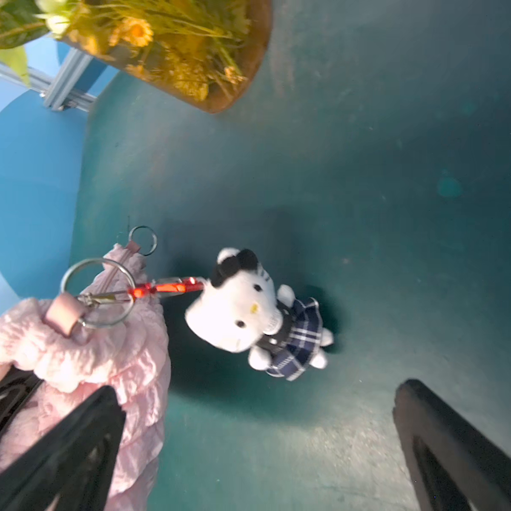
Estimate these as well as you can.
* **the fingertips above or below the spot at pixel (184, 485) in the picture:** above
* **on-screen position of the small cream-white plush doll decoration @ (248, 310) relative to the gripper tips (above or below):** above
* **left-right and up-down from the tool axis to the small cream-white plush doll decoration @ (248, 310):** 0.007 meters to the left; 0.036 meters down
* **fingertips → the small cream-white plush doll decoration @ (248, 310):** 0.095 meters
